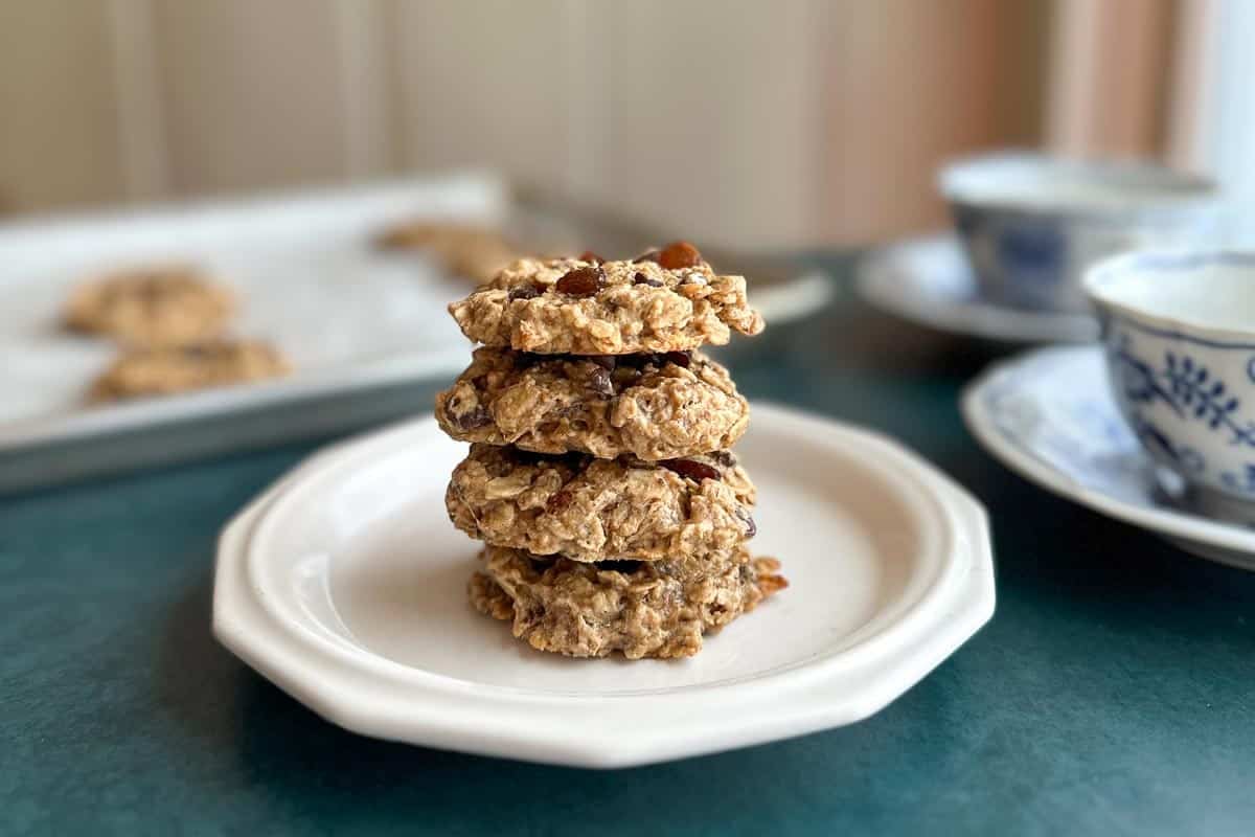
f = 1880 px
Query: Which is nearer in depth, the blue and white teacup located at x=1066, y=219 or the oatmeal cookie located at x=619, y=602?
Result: The oatmeal cookie.
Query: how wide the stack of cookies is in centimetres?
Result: 6.0 cm.
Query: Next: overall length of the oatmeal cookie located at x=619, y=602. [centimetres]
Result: 6.6 cm.
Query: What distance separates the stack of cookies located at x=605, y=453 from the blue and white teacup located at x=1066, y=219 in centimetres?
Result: 28.2 cm.
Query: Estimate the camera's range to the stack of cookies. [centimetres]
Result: 37.8 cm.
